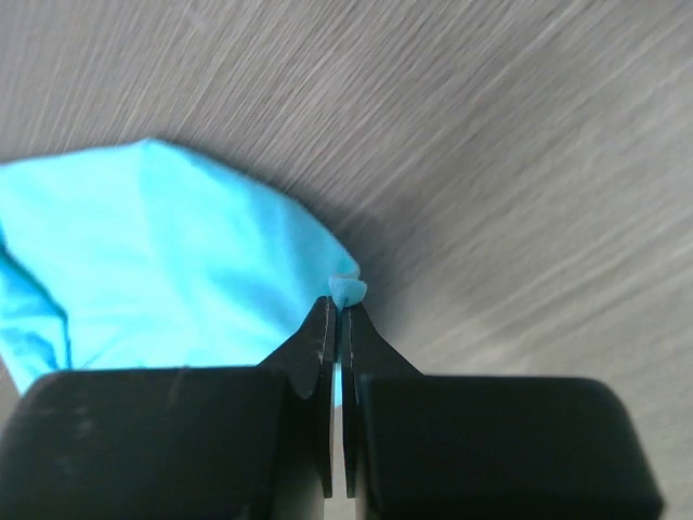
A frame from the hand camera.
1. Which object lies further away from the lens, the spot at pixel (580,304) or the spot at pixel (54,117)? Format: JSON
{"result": "spot at pixel (54,117)"}
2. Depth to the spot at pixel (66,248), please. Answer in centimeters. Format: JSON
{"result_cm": 29.1}
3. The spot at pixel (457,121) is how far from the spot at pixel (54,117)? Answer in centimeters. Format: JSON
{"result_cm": 25.4}
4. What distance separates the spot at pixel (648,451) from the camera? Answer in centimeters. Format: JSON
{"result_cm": 17.5}
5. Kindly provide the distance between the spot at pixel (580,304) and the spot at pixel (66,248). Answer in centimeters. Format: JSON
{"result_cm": 31.5}
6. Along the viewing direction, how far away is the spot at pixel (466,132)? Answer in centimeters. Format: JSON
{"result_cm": 16.7}
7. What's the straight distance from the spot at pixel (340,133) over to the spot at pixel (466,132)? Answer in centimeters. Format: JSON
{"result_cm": 5.5}
